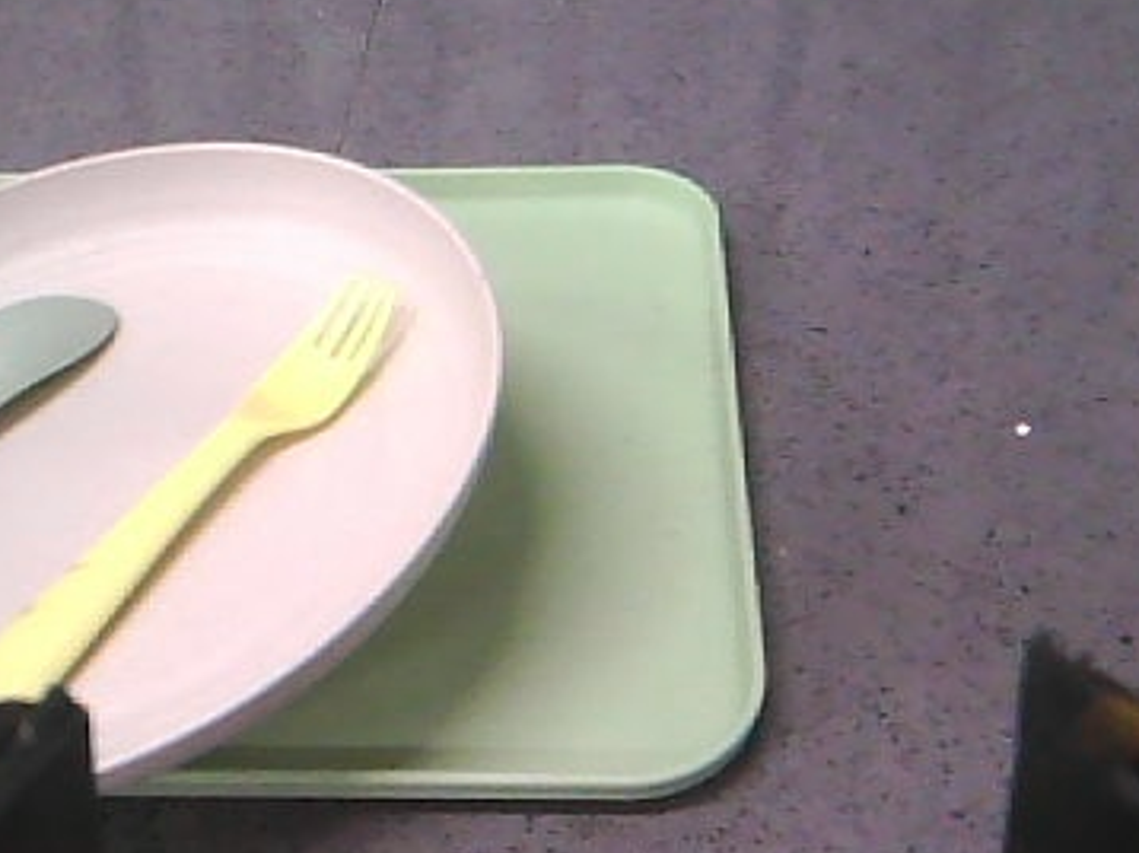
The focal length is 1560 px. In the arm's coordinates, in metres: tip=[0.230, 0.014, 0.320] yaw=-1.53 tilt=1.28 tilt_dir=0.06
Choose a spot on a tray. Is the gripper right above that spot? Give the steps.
Tray: at (574, 647)
Spot straight below the gripper: below the picture
Error right in the picture ≈ -0.007 m
Error up in the picture ≈ 0.201 m
Picture right, in the arm's axes = (cos(yaw), sin(yaw)) = (cos(-1.53), sin(-1.53)) = (0.041, -0.999)
Picture up, in the arm's axes = (-sin(yaw), cos(yaw)) = (0.999, 0.041)
Move = error right * picture right + error up * picture up = -0.007 * (0.041, -0.999) + 0.201 * (0.999, 0.041) = (0.201, 0.015) m
Goal = tip + move = (0.230, 0.014) + (0.201, 0.015) = (0.431, 0.029) m
Length of the move = sqrt(0.201^2 + 0.015^2) = 0.202 m
Lined up (within 0.02 m)? 0.202 >= 0.02, so no
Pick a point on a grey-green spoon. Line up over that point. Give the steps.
Grey-green spoon: at (30, 342)
Spot straight below the gripper: below the picture
Error right in the picture ≈ -0.170 m
Error up in the picture ≈ 0.316 m
Picture right, in the arm's axes = (cos(yaw), sin(yaw)) = (cos(-1.53), sin(-1.53)) = (0.041, -0.999)
Picture up, in the arm's axes = (-sin(yaw), cos(yaw)) = (0.999, 0.041)
Move = error right * picture right + error up * picture up = -0.170 * (0.041, -0.999) + 0.316 * (0.999, 0.041) = (0.309, 0.183) m
Goal = tip + move = (0.230, 0.014) + (0.309, 0.183) = (0.539, 0.197) m
Length of the move = sqrt(0.309^2 + 0.183^2) = 0.359 m
Lined up to begin with (within 0.02 m)? 0.359 >= 0.02, so no
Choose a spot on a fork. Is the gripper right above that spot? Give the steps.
Fork: at (335, 351)
Spot straight below the gripper: below the picture
Error right in the picture ≈ -0.073 m
Error up in the picture ≈ 0.297 m
Picture right, in the arm's axes = (cos(yaw), sin(yaw)) = (cos(-1.53), sin(-1.53)) = (0.041, -0.999)
Picture up, in the arm's axes = (-sin(yaw), cos(yaw)) = (0.999, 0.041)
Move = error right * picture right + error up * picture up = -0.073 * (0.041, -0.999) + 0.297 * (0.999, 0.041) = (0.294, 0.085) m
Goal = tip + move = (0.230, 0.014) + (0.294, 0.085) = (0.524, 0.099) m
Length of the move = sqrt(0.294^2 + 0.085^2) = 0.306 m
Lined up (within 0.02 m)? 0.306 >= 0.02, so no
